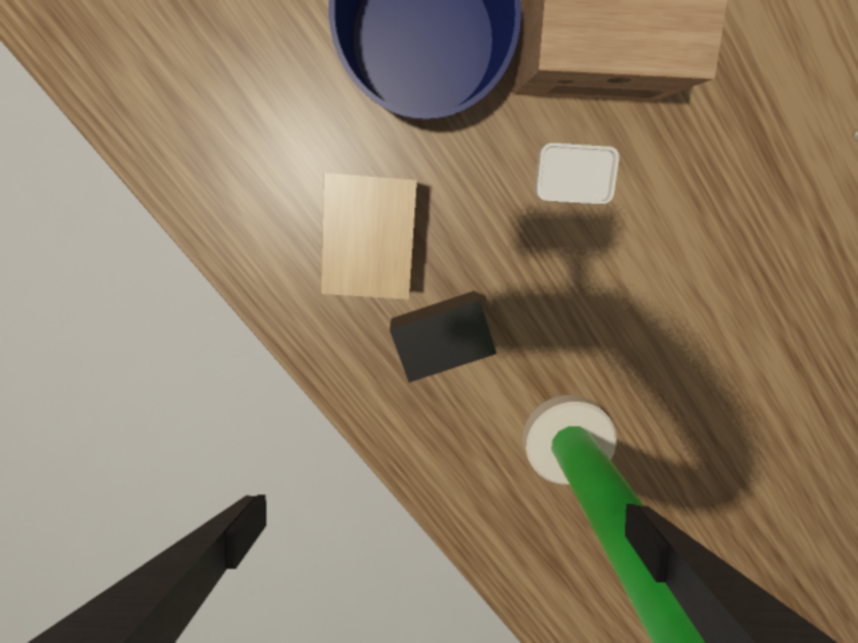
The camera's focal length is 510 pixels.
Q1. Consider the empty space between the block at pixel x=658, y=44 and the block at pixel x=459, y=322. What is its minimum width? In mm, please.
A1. About 174 mm

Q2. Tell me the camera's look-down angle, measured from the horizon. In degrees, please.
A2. About 76 deg

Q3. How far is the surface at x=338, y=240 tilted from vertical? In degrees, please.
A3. About 90 deg

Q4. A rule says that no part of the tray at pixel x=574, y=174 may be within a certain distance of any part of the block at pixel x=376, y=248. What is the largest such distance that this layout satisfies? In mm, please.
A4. About 107 mm

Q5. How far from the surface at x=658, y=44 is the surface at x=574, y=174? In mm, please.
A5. About 124 mm

